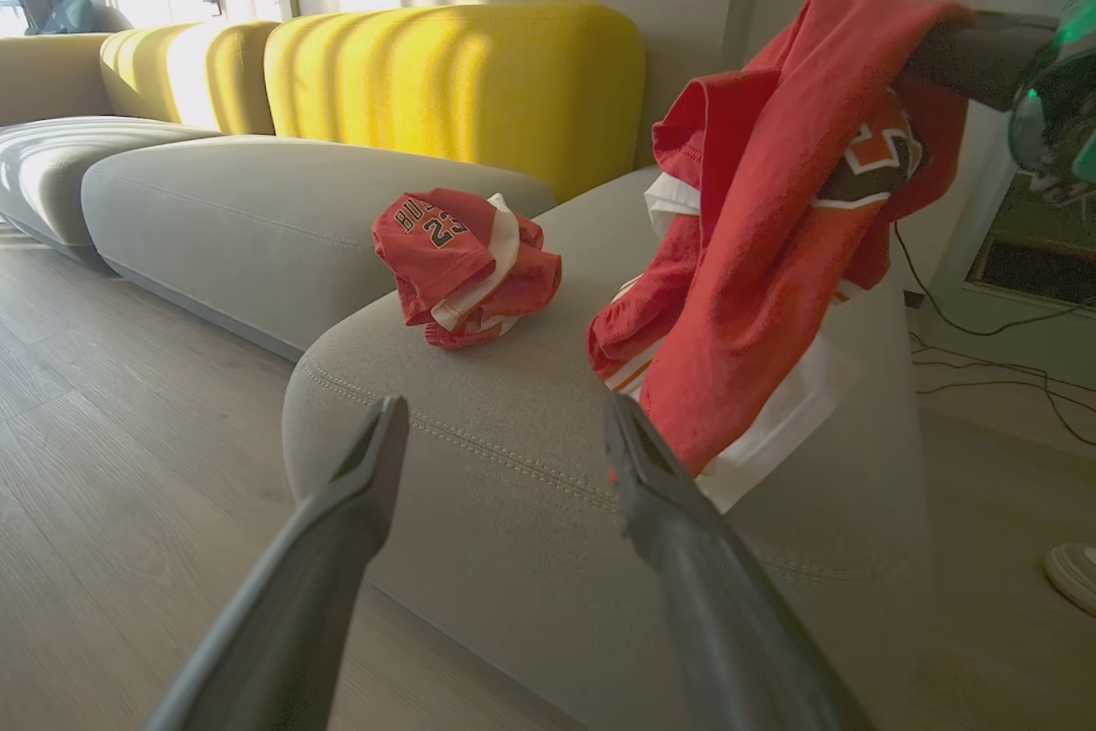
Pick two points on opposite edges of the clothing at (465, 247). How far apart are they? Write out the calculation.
True span ≈ 14.1 cm
Endpoints: (441, 189), (501, 334)
Span in the image = sqrt((501 - 441)^2 + (334 - 189)^2) = 157 px
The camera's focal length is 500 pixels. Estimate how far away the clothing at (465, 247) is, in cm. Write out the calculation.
Depth = focal length * true span / span in the image = 500 * 14.1 / 157 = 44.9 cm
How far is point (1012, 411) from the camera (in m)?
0.994
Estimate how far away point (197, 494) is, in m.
0.785
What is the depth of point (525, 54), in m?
1.076
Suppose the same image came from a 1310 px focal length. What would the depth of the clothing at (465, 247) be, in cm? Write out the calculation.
Depth = focal length * true span / span in the image = 1310 * 14.1 / 157 = 117.6 cm
